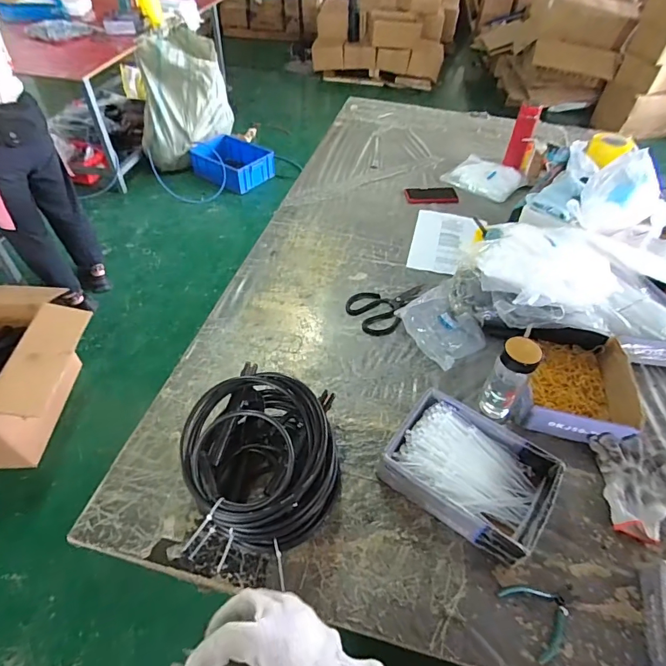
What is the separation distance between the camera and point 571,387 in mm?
885

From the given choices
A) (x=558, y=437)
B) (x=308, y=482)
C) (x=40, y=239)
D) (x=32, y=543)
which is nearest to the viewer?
(x=308, y=482)

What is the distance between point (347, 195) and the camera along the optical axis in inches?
54.40

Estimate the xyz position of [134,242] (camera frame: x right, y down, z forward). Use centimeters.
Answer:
(-107.1, -48.8, 233.4)

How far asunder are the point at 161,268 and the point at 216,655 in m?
2.138

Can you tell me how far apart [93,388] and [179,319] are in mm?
462

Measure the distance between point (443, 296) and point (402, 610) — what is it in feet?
2.138

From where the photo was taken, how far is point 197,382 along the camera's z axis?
87.9 centimetres

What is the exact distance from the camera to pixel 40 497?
4.721 feet

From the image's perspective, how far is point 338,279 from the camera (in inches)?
43.70

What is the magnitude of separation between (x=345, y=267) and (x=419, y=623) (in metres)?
0.796

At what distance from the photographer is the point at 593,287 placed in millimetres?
981

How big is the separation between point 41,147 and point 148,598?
1602mm

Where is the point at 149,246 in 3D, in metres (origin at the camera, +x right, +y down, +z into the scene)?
(-0.989, -0.466, 2.325)

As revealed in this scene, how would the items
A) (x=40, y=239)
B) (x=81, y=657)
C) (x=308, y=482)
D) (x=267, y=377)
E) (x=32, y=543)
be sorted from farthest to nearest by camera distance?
(x=40, y=239) → (x=32, y=543) → (x=81, y=657) → (x=267, y=377) → (x=308, y=482)

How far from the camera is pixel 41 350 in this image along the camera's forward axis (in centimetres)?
146.2

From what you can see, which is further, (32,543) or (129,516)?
(32,543)

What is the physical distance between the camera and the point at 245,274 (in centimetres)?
110.9

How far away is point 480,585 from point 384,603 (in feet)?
0.484

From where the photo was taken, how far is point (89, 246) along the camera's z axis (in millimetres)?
2025

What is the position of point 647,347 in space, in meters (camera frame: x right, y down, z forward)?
(0.662, 0.030, 0.910)

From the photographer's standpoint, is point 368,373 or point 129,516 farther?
point 368,373
